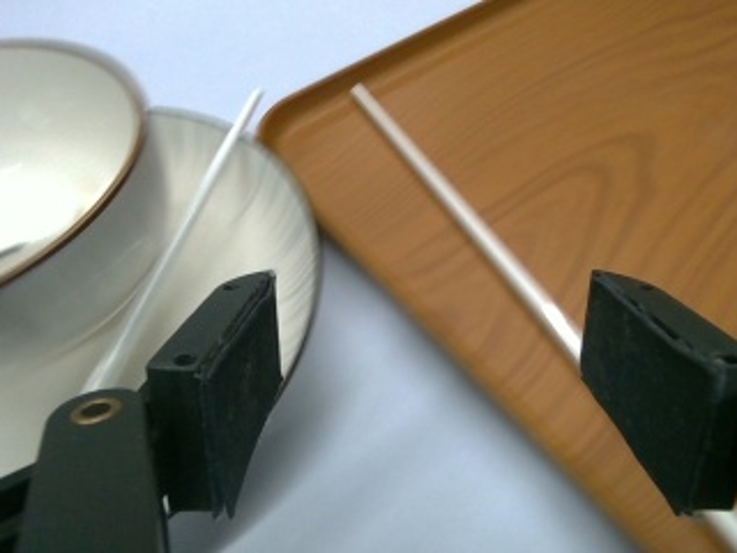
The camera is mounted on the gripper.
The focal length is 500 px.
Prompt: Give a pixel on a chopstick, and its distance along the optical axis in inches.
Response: <468, 220>, 8.1 in

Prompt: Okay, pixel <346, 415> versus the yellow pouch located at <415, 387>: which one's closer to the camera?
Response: No yellow pouch in view, so I can't say.

